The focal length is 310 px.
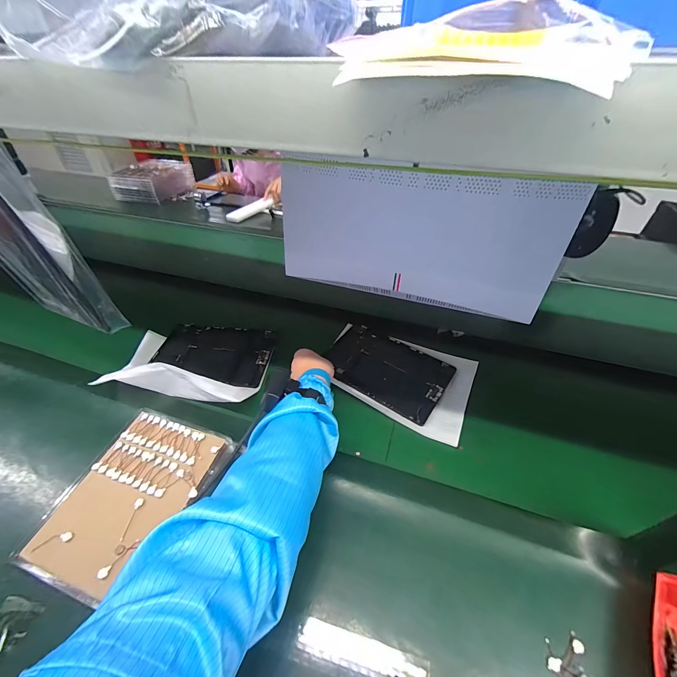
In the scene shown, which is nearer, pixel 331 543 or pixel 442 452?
pixel 331 543

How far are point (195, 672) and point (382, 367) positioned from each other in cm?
48.9

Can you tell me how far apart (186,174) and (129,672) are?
1.52 metres

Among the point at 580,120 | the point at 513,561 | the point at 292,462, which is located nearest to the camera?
the point at 580,120

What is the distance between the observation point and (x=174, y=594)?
7.94 inches

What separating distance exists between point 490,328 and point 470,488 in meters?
0.50

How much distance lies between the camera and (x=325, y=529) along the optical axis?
1.337 feet

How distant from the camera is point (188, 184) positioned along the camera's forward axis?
1320 millimetres

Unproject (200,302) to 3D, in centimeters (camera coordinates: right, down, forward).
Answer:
(-54.6, -14.2, 123.2)

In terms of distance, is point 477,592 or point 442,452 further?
point 442,452

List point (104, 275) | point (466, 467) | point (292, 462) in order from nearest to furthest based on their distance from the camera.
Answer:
point (292, 462), point (466, 467), point (104, 275)

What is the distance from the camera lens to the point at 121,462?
1.445 ft

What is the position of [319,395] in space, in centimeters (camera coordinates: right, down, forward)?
(-2.7, 8.3, 45.7)

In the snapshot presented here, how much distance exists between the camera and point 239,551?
0.821 ft

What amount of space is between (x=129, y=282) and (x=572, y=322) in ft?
4.32

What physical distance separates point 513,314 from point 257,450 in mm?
488

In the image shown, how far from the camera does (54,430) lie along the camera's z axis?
1.764 feet

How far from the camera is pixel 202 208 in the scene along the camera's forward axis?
1198 mm

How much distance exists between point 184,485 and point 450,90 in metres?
0.49

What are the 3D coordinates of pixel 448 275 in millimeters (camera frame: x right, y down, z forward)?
(198, -114, 569)

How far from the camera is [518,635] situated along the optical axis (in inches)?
13.52

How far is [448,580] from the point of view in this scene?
378mm
